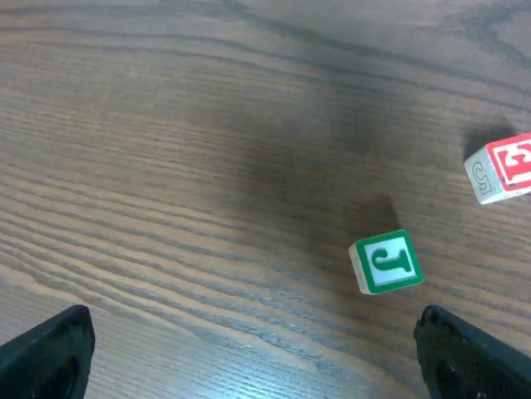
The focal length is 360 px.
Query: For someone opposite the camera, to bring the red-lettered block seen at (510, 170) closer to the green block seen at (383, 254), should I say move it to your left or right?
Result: right
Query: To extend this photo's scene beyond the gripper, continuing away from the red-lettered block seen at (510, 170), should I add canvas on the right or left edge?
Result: left
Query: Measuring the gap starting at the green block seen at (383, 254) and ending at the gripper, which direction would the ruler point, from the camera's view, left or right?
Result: left
